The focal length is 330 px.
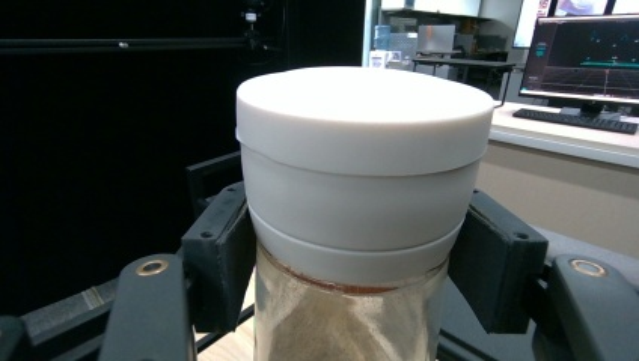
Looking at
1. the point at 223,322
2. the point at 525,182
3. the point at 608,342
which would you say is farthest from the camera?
the point at 525,182

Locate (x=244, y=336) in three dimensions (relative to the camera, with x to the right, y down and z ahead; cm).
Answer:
(-12.0, 25.2, 53.1)

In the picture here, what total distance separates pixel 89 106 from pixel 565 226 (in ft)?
6.051

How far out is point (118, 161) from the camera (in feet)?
3.944

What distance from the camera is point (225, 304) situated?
0.071 m

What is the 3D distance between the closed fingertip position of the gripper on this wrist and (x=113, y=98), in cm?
129.4

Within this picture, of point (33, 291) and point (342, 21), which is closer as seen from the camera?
point (33, 291)

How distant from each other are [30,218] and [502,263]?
1382 millimetres

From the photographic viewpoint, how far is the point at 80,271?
3.977 feet

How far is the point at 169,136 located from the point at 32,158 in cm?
43.9

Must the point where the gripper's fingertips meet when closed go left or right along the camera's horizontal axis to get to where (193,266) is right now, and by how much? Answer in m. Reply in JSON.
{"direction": "left", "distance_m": 0.036}

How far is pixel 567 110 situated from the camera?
1.582m

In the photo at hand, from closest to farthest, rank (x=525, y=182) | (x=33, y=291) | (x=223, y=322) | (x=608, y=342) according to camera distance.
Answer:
(x=608, y=342) < (x=223, y=322) < (x=33, y=291) < (x=525, y=182)

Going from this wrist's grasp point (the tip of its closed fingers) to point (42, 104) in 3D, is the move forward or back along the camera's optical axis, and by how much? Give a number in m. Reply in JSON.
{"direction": "forward", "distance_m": 0.888}

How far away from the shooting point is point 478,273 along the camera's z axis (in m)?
0.078

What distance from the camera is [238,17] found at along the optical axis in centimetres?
140.6

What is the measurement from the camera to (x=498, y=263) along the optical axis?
71mm

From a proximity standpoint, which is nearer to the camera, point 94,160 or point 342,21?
point 94,160

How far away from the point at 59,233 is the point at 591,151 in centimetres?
191.4

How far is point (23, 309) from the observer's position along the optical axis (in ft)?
3.642

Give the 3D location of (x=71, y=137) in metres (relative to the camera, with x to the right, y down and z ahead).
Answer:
(-0.818, -0.148, 1.076)

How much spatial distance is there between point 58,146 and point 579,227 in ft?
6.298

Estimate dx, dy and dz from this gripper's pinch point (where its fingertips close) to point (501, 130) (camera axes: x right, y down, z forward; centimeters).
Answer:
(77.5, -23.2, 128.6)

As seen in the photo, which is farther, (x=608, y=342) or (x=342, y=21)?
(x=342, y=21)

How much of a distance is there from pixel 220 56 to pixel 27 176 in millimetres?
817

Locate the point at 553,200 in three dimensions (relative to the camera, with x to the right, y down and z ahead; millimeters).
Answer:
(963, 77, 1329)

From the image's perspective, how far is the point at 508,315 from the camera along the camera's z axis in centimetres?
7.3
